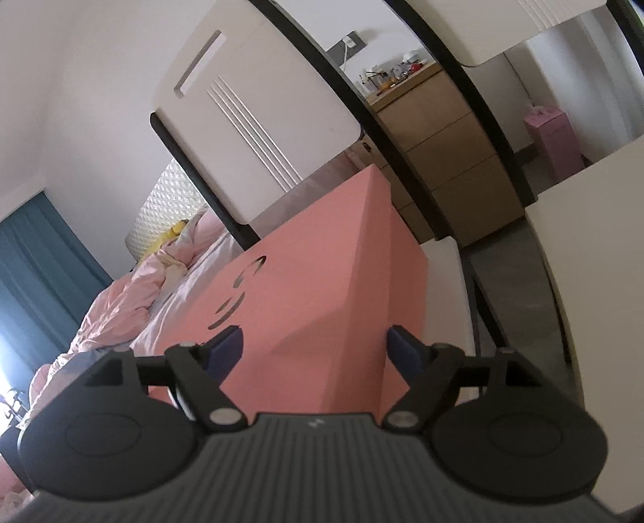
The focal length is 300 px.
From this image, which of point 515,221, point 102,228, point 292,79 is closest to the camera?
point 292,79

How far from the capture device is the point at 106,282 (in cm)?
262.1

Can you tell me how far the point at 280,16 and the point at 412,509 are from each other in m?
0.480

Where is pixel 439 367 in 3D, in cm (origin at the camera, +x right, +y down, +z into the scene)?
(3.6, 3.1, 7.7)

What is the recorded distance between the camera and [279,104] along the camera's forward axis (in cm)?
39.9

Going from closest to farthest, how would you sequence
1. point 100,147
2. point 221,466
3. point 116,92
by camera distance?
point 221,466, point 116,92, point 100,147

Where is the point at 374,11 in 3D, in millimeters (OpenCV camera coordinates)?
(243, -980, 865)

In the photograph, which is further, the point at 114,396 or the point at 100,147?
the point at 100,147

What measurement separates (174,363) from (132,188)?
218.4 centimetres

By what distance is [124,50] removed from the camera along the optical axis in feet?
3.964

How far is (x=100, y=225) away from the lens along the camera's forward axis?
2.206 metres

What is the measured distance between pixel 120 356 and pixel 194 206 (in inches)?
64.89

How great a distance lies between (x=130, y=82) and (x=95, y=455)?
2.012 meters

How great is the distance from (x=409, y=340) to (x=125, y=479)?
0.337 ft

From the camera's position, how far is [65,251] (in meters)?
2.366

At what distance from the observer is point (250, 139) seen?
1.471 feet

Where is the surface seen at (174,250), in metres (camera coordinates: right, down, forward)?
(-0.547, -0.040, 1.103)

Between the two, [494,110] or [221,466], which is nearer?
[221,466]

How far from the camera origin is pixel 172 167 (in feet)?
4.895

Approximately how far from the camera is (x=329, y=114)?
15.06 inches

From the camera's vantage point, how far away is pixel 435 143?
75.5cm

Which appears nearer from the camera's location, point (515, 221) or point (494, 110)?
point (515, 221)

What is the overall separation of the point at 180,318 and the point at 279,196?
25.4 cm
